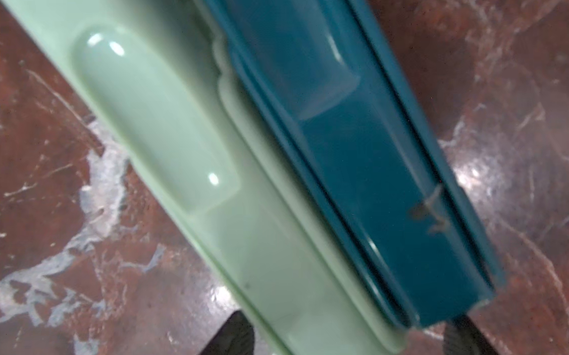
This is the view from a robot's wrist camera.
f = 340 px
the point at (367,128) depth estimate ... 0.059 m
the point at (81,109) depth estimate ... 0.109 m
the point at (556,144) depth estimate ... 0.082 m
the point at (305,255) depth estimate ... 0.072 m
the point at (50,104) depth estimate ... 0.110 m
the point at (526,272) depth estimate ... 0.099 m
